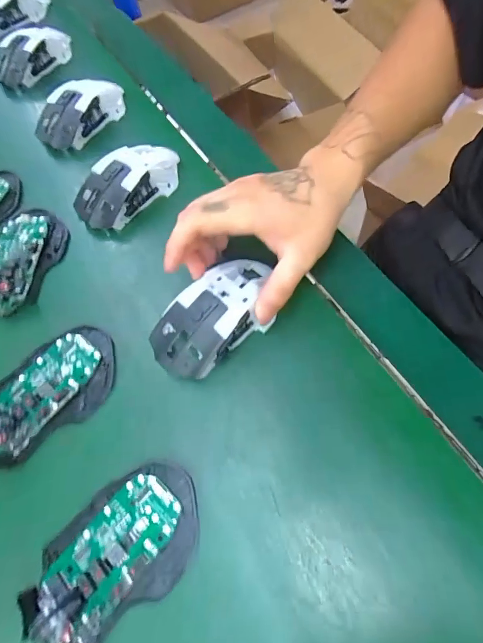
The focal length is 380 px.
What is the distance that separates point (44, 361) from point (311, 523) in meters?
0.229

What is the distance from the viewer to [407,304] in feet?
0.966

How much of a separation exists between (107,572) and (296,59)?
1650 mm

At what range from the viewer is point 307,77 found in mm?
1440

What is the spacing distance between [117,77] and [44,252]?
0.271 m

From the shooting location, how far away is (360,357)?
28.9 centimetres

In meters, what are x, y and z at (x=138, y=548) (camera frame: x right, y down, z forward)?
(-0.063, 0.139, 0.249)

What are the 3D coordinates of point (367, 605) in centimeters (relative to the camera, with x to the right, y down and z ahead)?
(7.4, 16.5, 22.9)

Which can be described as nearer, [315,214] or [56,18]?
[315,214]

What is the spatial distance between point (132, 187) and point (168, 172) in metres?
0.048

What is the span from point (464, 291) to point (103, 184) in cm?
32.7

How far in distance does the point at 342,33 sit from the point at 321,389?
60.44 inches

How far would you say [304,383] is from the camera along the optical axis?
11.29 inches

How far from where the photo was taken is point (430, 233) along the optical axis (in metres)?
0.332

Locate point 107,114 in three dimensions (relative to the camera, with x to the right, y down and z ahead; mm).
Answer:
(-152, -237, 424)

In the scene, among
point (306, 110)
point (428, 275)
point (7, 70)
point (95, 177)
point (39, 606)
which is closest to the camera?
point (39, 606)

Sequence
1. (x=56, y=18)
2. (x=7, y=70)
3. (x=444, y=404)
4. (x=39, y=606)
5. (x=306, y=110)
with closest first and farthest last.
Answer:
1. (x=39, y=606)
2. (x=444, y=404)
3. (x=7, y=70)
4. (x=56, y=18)
5. (x=306, y=110)

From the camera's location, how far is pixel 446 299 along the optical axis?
299 millimetres

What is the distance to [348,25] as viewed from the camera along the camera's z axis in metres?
1.274

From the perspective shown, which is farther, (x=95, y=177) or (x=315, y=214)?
(x=95, y=177)

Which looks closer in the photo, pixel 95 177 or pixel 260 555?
pixel 260 555

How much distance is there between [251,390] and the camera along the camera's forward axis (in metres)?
0.291

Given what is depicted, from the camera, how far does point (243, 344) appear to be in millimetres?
303
